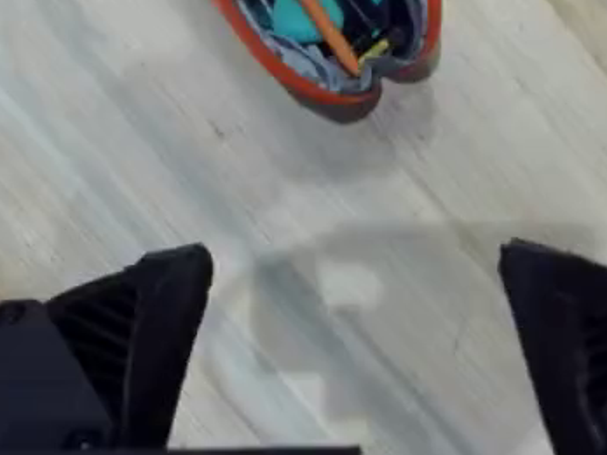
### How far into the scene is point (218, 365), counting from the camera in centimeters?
That's 41.6 centimetres.

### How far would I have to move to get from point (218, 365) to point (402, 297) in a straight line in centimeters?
Around 12.5 centimetres.

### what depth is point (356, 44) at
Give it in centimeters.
Somewhere near 37.5 centimetres.

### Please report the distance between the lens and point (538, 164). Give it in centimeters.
39.2 centimetres or so.

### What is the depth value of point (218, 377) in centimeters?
That's 41.6 centimetres.

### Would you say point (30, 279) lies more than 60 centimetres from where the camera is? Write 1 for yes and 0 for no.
0

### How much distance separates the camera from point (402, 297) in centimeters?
Point (402, 297) sits about 40.4 centimetres away.

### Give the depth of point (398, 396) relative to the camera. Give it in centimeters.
About 40.8 centimetres.

